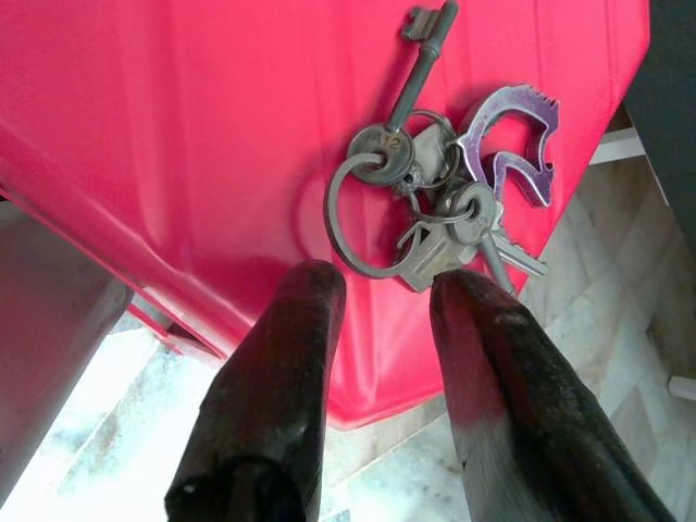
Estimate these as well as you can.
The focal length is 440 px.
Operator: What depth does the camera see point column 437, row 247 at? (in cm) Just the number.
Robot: 12.9
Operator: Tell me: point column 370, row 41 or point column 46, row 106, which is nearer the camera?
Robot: point column 46, row 106
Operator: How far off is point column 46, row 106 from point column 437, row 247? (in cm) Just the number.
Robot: 10.0
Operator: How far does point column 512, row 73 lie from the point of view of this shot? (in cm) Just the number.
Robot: 15.7
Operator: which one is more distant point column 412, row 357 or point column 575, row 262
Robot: point column 575, row 262
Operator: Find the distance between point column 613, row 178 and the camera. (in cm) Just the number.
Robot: 83.3
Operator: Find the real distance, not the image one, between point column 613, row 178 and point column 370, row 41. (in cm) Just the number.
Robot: 88.1
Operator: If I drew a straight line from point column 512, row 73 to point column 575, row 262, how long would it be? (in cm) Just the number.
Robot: 74.4
